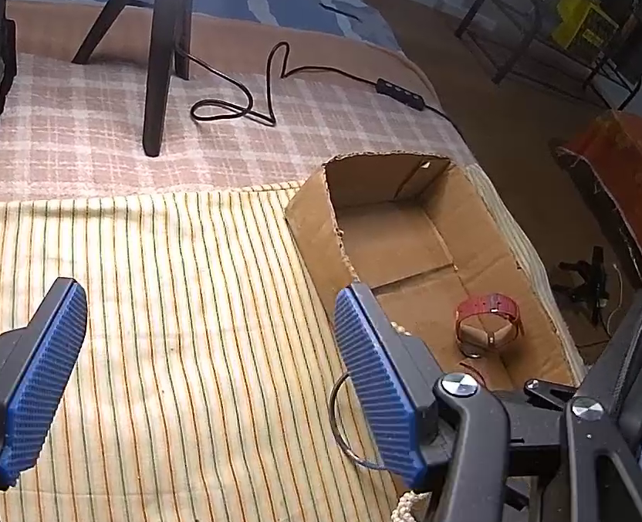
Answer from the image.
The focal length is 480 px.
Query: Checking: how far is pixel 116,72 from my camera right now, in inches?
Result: The camera is 15 inches from pixel 116,72.
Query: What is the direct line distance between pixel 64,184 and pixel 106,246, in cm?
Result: Looks like 6 centimeters.
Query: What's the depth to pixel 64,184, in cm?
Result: Roughly 30 centimeters from the viewpoint.
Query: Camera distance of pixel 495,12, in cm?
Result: 210 centimeters, roughly.
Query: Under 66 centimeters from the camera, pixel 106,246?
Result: yes
